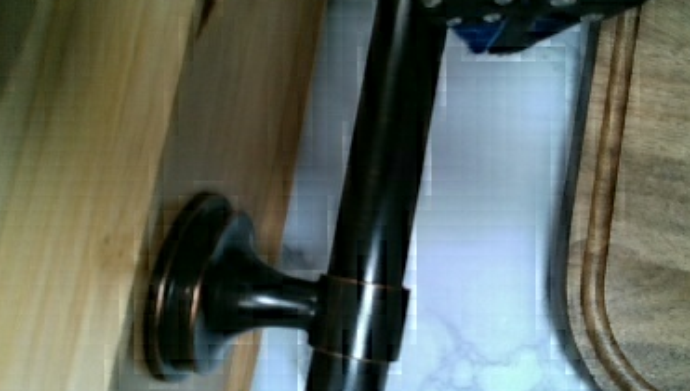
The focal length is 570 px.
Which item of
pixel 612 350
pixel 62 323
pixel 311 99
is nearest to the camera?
pixel 62 323

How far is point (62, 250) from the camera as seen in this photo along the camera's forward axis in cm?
11.9

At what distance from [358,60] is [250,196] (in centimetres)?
9.2

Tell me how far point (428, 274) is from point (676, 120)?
116 mm

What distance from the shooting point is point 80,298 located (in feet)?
0.386

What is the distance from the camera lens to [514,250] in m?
0.233

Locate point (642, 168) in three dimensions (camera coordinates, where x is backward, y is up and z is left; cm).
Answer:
(-22.0, 1.1, -11.7)

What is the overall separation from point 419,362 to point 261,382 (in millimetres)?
65

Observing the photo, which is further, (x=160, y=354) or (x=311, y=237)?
(x=311, y=237)

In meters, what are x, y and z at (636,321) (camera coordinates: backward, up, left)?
(-0.213, -0.048, -0.110)

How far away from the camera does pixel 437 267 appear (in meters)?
0.235

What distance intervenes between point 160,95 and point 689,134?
0.200 m

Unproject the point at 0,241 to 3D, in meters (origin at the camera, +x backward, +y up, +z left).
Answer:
(-0.121, -0.009, 0.070)

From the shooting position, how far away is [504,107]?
0.788ft

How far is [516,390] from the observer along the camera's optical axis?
8.88 inches

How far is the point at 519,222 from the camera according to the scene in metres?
0.234

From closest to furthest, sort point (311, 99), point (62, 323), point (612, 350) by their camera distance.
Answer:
point (62, 323), point (612, 350), point (311, 99)

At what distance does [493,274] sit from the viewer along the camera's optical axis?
9.16 inches

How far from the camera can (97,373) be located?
11.6 cm

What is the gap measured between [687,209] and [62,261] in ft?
0.697

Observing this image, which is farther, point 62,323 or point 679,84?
point 679,84

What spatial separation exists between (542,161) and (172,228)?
0.162 meters
